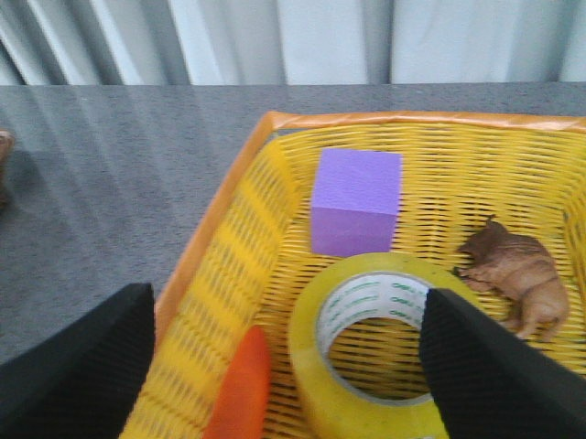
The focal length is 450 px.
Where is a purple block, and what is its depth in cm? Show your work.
Position in the image: (357, 189)
Edge pixels: (311, 200), (399, 206)
Apparent size = sqrt((399 - 311)^2 + (206 - 200)^2) = 88 px
Actual size ≈ 6.0 cm
Depth = focal length * actual size / apparent size = 450 * 6.0 / 88 = 30.7 cm
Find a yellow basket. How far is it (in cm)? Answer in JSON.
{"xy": [472, 166], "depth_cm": 37.8}
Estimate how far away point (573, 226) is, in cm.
34.3
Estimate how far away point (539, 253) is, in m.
0.30
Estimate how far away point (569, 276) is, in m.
0.32
